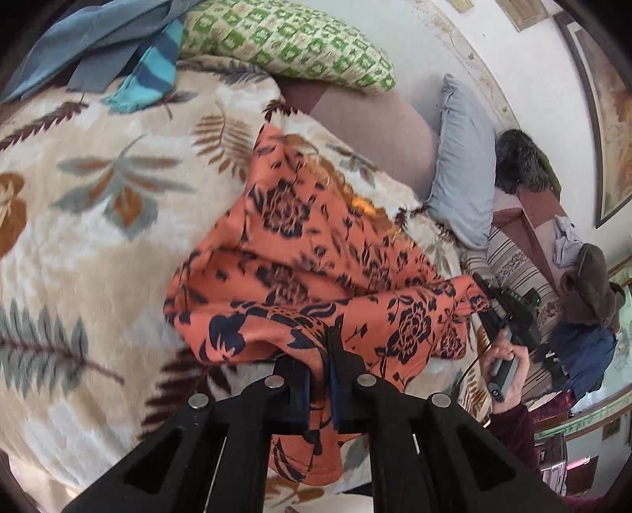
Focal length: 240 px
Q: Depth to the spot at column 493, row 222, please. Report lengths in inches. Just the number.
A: 32.7
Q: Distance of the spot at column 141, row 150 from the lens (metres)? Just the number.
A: 0.204
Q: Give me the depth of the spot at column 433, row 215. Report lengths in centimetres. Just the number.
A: 66.1
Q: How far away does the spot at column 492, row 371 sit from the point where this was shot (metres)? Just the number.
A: 0.277
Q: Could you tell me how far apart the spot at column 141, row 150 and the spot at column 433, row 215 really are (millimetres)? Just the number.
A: 726
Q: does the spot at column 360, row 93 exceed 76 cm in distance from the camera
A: No
